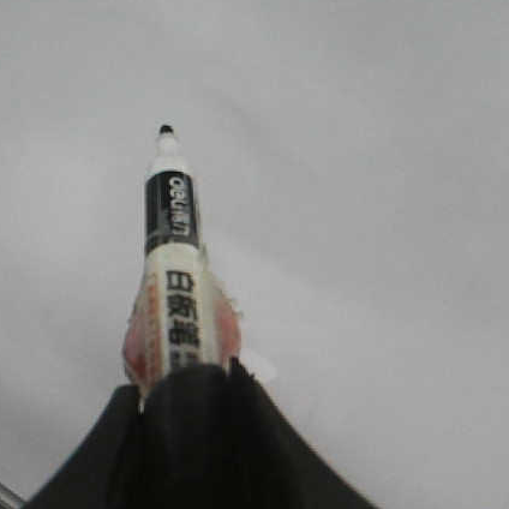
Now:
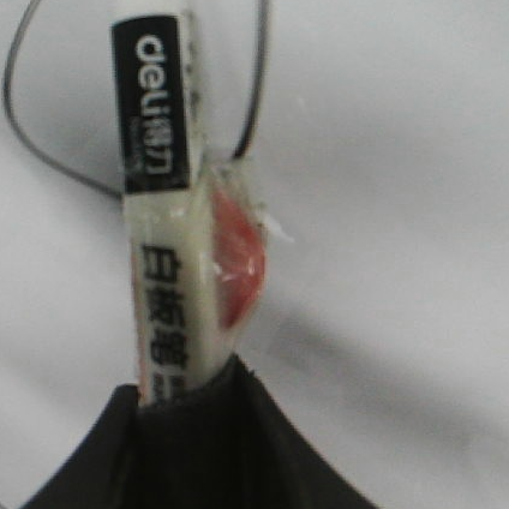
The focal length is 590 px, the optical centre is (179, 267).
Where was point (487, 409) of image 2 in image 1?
[332, 255]
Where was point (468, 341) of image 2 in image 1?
[312, 215]
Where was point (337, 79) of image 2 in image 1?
[230, 99]
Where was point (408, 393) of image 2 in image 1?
[296, 260]
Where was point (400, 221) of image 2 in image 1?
[268, 159]
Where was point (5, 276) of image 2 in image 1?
[66, 269]
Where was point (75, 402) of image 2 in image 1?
[109, 362]
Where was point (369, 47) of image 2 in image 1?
[239, 83]
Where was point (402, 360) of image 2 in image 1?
[288, 240]
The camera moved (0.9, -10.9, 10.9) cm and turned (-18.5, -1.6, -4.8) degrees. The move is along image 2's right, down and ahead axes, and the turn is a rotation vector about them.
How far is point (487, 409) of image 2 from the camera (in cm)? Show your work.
Match in image 1: (332, 255)
Lens distortion: small
With the camera's turn undone = (332, 255) rotated by (18.5, 1.6, 4.8) degrees = (368, 70)
Parallax in y = 70 - 409 = -339 px
Pixels from centre = 70 - 267 = -197 px
Depth = (focal length * move down - pixels from centre * move ahead) / parallax = (590 * (-10.9) - (-197) * 10.9) / (-339) = (-6431 - (-2147.3)) / (-339) = -4283.7 / (-339) = 12.6 cm
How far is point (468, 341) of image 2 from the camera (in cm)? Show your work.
Match in image 1: (312, 215)
Lens distortion: small
With the camera's turn undone = (312, 215) rotated by (18.5, 1.6, 4.8) degrees = (354, 23)
Parallax in y = 23 - 341 = -318 px
Pixels from centre = 23 - 267 = -244 px
Depth = (focal length * move down - pixels from centre * move ahead) / parallax = (590 * (-10.9) - (-244) * 10.9) / (-318) = (-6431 - (-2659.6)) / (-318) = -3771.4 / (-318) = 11.9 cm
